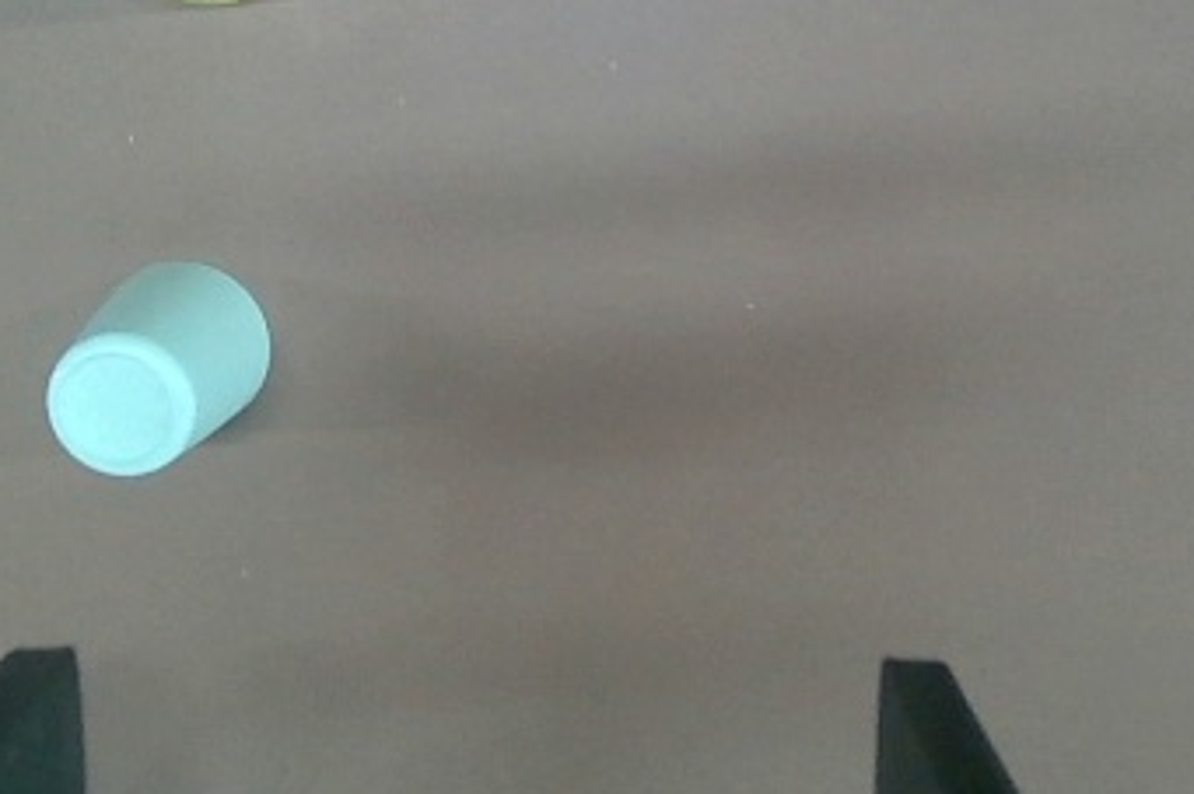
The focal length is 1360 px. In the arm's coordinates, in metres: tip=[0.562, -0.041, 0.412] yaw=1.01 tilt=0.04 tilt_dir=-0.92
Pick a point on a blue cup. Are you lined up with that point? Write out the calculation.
Blue cup: at (173, 351)
Spot straight below the gripper: (561, 189)
Gap right in the picture: about -0.147 m
Gap up in the picture: about -0.050 m
Picture right, in the arm's axes = (cos(yaw), sin(yaw)) = (cos(1.01), sin(1.01)) = (0.532, 0.847)
Picture up, in the arm's axes = (-sin(yaw), cos(yaw)) = (-0.847, 0.532)
Move = gap right * picture right + gap up * picture up = -0.147 * (0.532, 0.847) + (-0.050) * (-0.847, 0.532) = (-0.036, -0.151) m
New position = tip + move = (0.562, -0.041) + (-0.036, -0.151) = (0.526, -0.192) m
Length of the move = sqrt((-0.036)^2 + (-0.151)^2) = 0.155 m
Lined up (within 0.02 m)? 0.155 >= 0.02, so no
